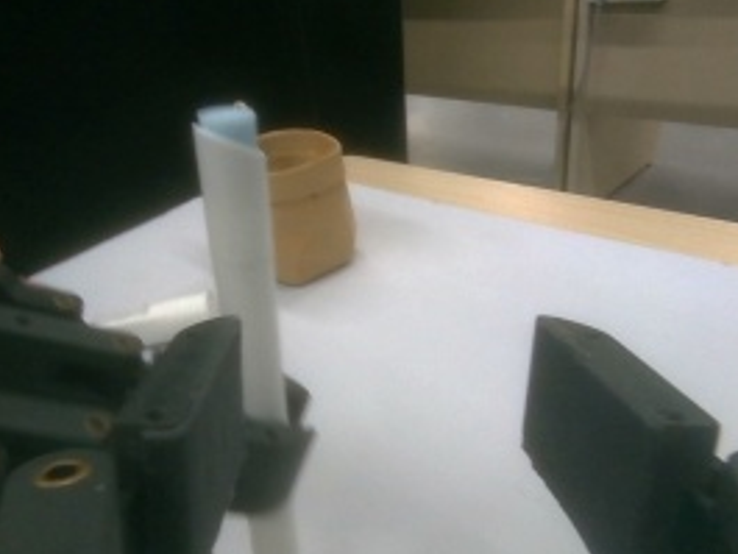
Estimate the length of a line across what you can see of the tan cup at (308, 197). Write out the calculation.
Physical size ≈ 10.3 cm
Endpoints: (300, 128), (319, 277)
Apparent size = √((319 − 300)² + (277 − 128)²) = 150 px
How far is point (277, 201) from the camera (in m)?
0.355
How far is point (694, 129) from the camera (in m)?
2.288
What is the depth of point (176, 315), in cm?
34.4
